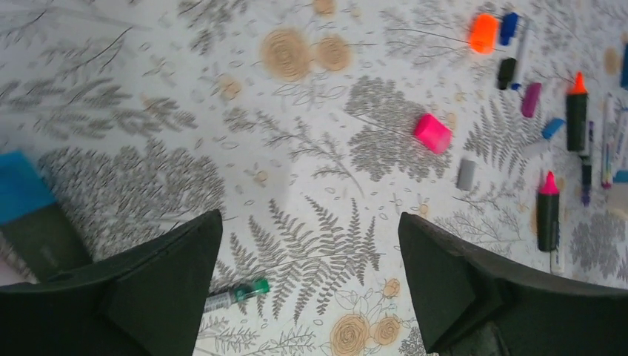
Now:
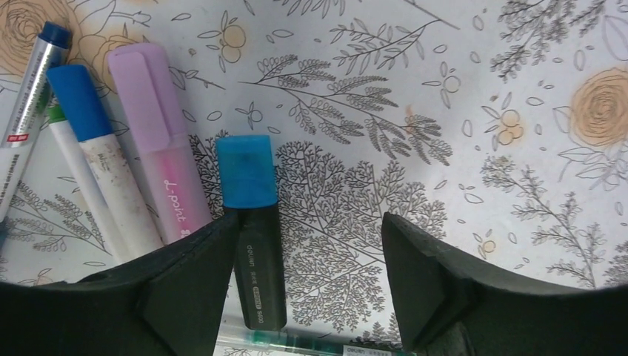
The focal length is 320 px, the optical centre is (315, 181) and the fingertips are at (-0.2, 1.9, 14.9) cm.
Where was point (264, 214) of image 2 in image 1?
[40, 216]
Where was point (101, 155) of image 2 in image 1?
out of view
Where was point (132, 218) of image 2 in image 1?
out of view
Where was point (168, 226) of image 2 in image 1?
out of view
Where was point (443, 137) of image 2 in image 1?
[182, 108]
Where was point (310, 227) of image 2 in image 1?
[103, 217]
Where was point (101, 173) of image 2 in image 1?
out of view
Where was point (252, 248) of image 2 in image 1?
[48, 251]
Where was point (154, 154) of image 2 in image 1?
out of view
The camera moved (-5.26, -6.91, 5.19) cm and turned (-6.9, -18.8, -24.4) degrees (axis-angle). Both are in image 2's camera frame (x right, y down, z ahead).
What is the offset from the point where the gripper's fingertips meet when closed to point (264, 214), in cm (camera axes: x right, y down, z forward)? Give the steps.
Match in image 1: (40, 216)
Lens distortion: small
Without the rotation = (40, 216) rotated by (6.9, 18.8, 24.4) degrees = (197, 98)
Parallax in y = 98 - 214 = -116 px
Pixels from centre = 98 - 181 = -83 px
Depth = (focal length × move down - pixels from centre × move ahead) / parallax = (320 × (-6.91) - (-83) × 5.19) / (-116) = (-2211.2 - (-430.77)) / (-116) = -1780.43 / (-116) = 15.3 cm
Right of the camera = (x - centre x) × depth / focal length = (264 - 315) × 15.3 / 320 = -2.4 cm
Down from the camera = (y - centre y) × depth / focal length = (214 - 181) × 15.3 / 320 = 1.6 cm
From the fingertips = (right, down, depth) - fingertips = (-2.4, 1.6, 15.3) - (-0.2, 1.9, 14.9) = (-2.2, -0.3, 0.4) cm
Between the fingers? maybe
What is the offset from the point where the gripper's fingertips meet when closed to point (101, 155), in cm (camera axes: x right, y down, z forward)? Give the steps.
Match in image 1: out of view, so can't triangulate
Depth ≈ 14.2 cm
Right of the camera = (x - centre x) × depth / focal length = (101 - 315) × 14.2 / 320 = -9.5 cm
Down from the camera = (y - centre y) × depth / focal length = (155 - 181) × 14.2 / 320 = -1.2 cm
From the fingertips = (right, down, depth) - fingertips = (-9.5, -1.2, 14.2) - (-0.2, 1.9, 14.9) = (-9.3, -3.1, -0.7) cm
Between the fingers? no
